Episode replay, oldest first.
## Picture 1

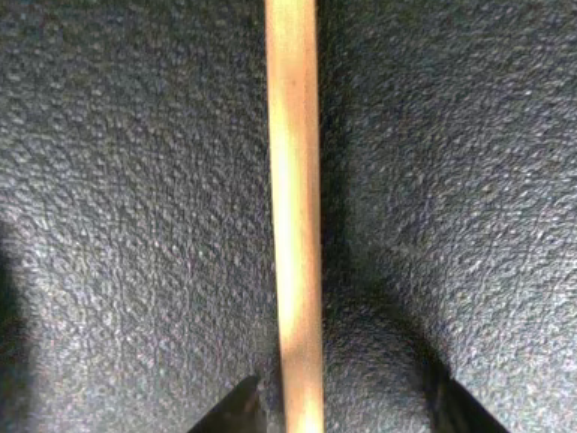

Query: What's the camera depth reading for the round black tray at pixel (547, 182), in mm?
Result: 79 millimetres
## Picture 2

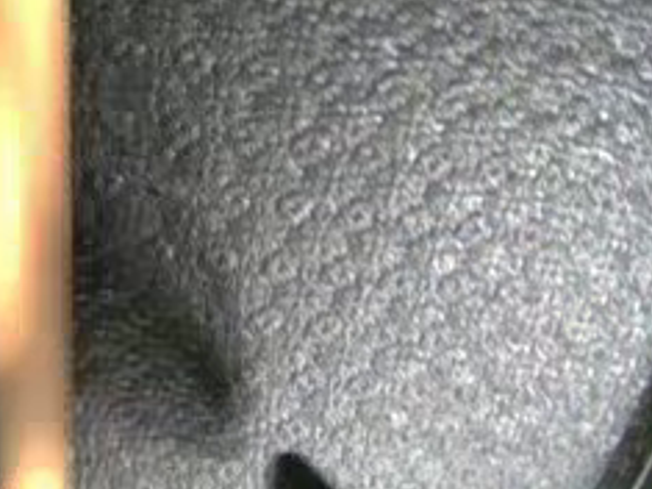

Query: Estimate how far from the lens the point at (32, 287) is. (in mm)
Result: 86 millimetres
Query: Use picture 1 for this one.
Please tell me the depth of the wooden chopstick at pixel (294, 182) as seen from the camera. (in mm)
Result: 80 millimetres
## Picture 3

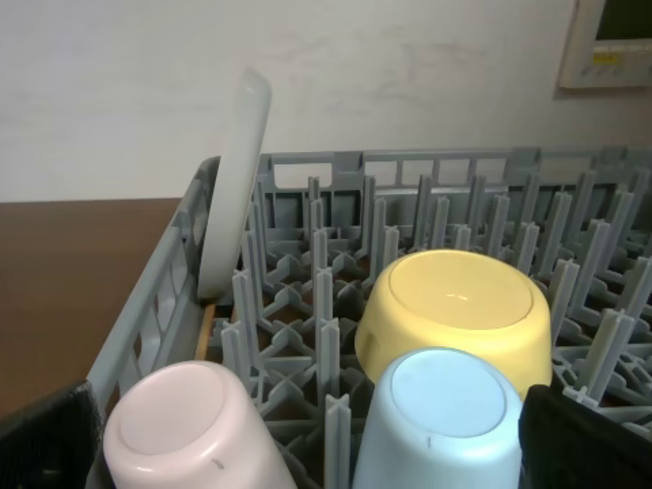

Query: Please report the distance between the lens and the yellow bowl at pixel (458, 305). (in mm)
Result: 247 millimetres
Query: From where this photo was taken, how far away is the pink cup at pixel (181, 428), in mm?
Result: 164 millimetres
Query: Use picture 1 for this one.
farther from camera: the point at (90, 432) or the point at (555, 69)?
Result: The point at (90, 432)
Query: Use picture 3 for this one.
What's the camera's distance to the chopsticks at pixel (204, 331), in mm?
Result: 341 millimetres
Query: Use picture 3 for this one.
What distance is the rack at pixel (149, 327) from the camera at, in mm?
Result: 250 millimetres
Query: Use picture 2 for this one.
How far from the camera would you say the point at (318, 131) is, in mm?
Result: 95 millimetres
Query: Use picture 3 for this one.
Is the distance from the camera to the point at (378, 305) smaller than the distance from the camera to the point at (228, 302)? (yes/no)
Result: Yes
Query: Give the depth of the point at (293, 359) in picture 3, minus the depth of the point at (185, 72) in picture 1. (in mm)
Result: 237 millimetres
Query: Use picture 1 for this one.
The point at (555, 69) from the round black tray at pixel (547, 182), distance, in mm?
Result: 19 millimetres
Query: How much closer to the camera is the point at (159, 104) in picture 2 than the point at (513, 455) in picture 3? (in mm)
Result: 72 millimetres
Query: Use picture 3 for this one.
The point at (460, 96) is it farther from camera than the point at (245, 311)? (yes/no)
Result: Yes
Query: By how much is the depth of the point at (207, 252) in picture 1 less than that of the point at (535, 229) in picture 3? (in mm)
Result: 249 millimetres
